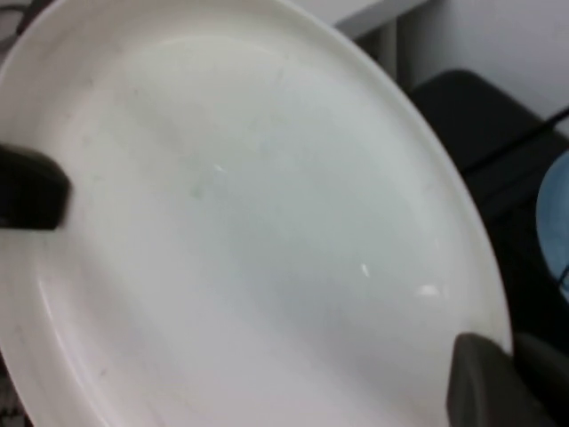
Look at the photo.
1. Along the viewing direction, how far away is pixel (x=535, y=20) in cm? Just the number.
61.4
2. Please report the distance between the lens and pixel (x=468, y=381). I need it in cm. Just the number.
10.4
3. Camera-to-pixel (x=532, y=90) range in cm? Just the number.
61.9
